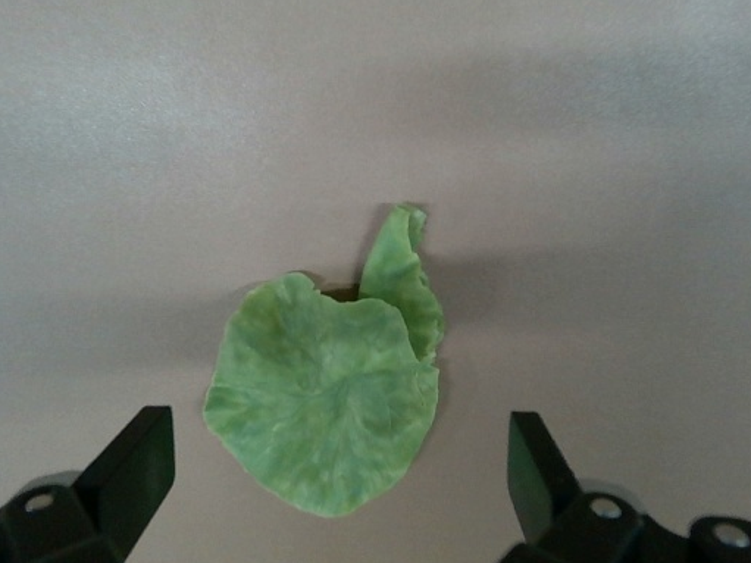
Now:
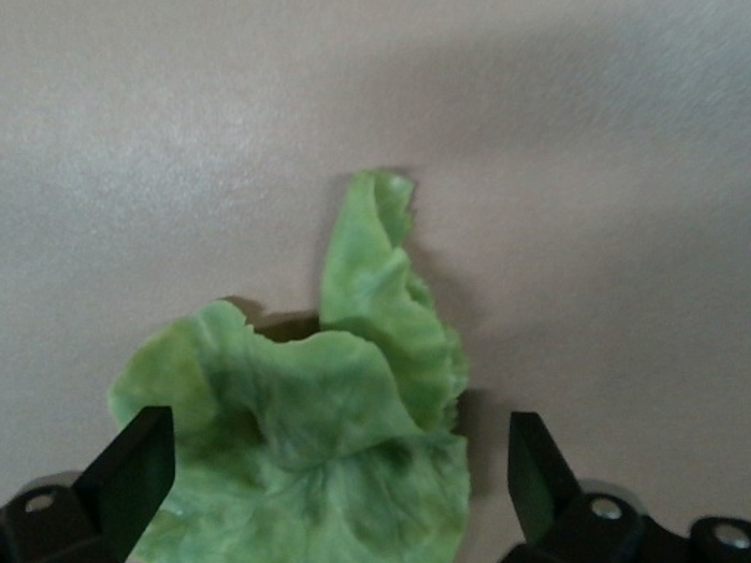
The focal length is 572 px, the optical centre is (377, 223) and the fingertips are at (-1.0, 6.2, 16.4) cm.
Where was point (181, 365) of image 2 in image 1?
[269, 310]
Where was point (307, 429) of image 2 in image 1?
[347, 355]
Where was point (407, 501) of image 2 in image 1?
[398, 405]
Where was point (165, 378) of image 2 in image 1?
[260, 317]
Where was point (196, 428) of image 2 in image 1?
[274, 350]
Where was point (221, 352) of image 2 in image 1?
[294, 305]
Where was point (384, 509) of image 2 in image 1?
[383, 409]
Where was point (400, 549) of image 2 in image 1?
[391, 433]
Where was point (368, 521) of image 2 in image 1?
[371, 415]
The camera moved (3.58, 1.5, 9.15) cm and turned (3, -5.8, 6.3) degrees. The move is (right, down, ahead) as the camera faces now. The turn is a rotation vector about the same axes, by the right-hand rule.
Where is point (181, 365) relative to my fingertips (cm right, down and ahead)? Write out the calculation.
In image 1: (269, 310)
Lens distortion: small
Without the rotation = (269, 310) rotated by (-3, 5.8, -6.3) degrees = (339, 348)
Disparity in x = 339 - 181 = 158 px
Pixels from centre = 339 - 377 = -38 px
Depth = (focal length * move right - pixels from centre * move ahead) / disparity = (572 * 3.58 - (-38) * 9.15) / 158 = (2047.76 - (-347.7)) / 158 = 2395.46 / 158 = 15.2 cm
Right of the camera = (x - centre x) * depth / focal length = (181 - 377) * 15.2 / 572 = -5.2 cm
Down from the camera = (y - centre y) * depth / focal length = (365 - 223) * 15.2 / 572 = 3.8 cm
From the fingertips = (right, down, depth) - fingertips = (-5.2, 3.8, 15.2) - (-1.0, 6.2, 16.4) = (-4.2, -2.4, -1.2) cm
Would closing now pinch that exact spot? no
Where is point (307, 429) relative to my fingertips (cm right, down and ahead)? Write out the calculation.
In image 1: (347, 355)
Lens distortion: small
Without the rotation = (347, 355) rotated by (-3, 5.8, -6.3) degrees = (421, 386)
Disparity in x = 421 - 307 = 114 px
Pixels from centre = 421 - 377 = 44 px
Depth = (focal length * move right - pixels from centre * move ahead) / disparity = (572 * 3.58 - 44 * 9.15) / 114 = (2047.76 - 402.6) / 114 = 1645.16 / 114 = 14.4 cm
Right of the camera = (x - centre x) * depth / focal length = (307 - 377) * 14.4 / 572 = -1.8 cm
Down from the camera = (y - centre y) * depth / focal length = (429 - 223) * 14.4 / 572 = 5.2 cm
From the fingertips = (right, down, depth) - fingertips = (-1.8, 5.2, 14.4) - (-1.0, 6.2, 16.4) = (-0.8, -1.0, -2.0) cm
Would closing now pinch that exact spot? maybe
